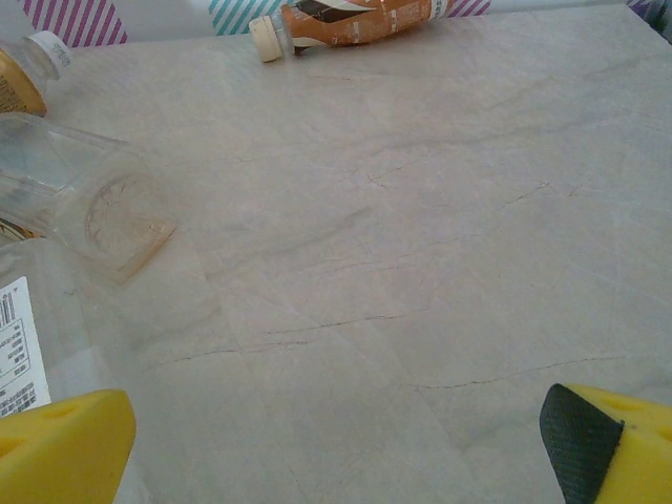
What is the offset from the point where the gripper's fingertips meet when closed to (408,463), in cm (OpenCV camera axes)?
(2.6, 4.0, 5.4)

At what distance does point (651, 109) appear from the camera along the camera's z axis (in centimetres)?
26.7

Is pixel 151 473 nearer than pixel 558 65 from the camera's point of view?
Yes

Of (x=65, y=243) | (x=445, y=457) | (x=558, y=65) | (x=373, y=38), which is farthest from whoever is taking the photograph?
(x=373, y=38)

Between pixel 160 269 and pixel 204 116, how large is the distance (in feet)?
0.468

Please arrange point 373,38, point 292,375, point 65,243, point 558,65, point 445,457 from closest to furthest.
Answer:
point 445,457, point 292,375, point 65,243, point 558,65, point 373,38

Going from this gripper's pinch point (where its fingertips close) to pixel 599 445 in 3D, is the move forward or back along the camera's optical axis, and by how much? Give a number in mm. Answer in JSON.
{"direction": "back", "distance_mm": 18}

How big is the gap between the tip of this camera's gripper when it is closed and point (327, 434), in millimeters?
71

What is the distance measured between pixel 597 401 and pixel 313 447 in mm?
103

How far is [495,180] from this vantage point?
23.7cm

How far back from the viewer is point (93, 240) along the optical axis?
0.660ft

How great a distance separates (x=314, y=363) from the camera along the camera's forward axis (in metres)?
0.174

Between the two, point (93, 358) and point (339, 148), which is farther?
point (339, 148)

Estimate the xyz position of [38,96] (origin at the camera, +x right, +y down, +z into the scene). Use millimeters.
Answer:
(-212, -114, 295)

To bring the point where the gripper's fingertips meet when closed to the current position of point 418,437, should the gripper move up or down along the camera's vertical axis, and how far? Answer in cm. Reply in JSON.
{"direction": "down", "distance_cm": 3.3}

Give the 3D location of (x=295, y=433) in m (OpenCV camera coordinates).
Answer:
(-0.014, 0.069, 0.157)

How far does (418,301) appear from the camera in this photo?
7.45 inches

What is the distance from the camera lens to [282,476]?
14.7 cm

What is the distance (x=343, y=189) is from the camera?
24.1 centimetres

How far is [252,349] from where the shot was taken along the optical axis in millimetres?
181

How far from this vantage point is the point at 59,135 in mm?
225

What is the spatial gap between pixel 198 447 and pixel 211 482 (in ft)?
0.045

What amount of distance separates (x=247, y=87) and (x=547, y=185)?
0.755ft

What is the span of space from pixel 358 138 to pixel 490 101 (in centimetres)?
10.0

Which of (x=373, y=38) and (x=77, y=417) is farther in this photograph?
(x=373, y=38)

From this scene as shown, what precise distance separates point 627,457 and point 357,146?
0.741ft

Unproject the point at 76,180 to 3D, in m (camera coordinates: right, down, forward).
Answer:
(-0.125, -0.036, 0.200)
